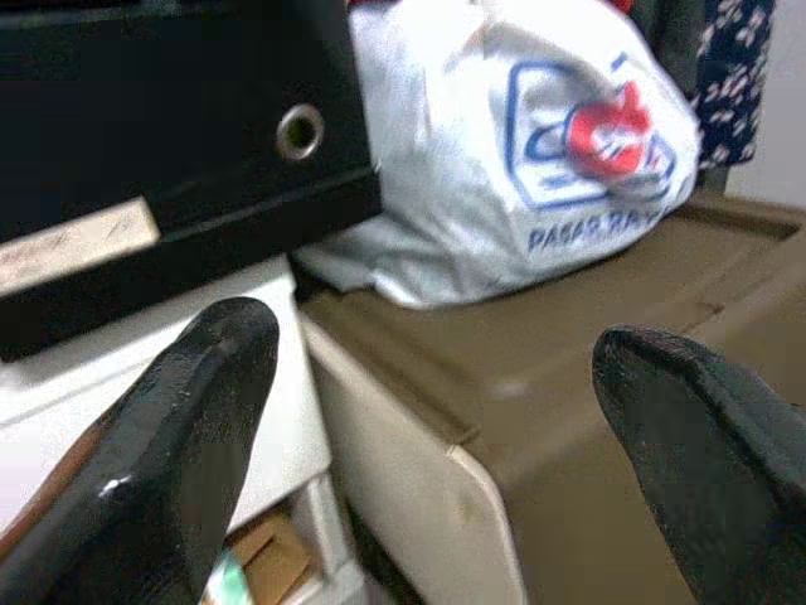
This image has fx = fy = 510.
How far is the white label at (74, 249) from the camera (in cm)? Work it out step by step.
Actual span ≈ 2.1 cm
Edge pixels: (65, 222), (81, 268)
Span in the image = √((81 - 65)² + (268 - 222)²) = 49 px
Distance = focal length · actual span / span in the image = 510 · 2.1 / 49 = 21.9 cm
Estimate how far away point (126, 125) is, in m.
0.216
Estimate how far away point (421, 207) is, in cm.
33.9
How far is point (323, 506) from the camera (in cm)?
44.0
